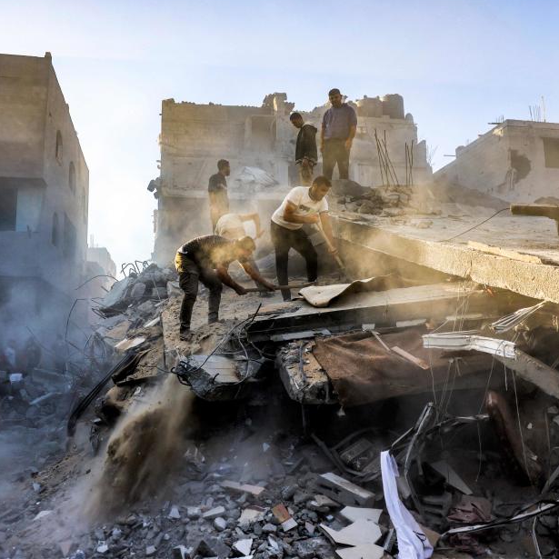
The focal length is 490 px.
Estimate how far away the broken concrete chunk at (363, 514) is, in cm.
395.7
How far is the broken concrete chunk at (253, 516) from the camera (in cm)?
413.7
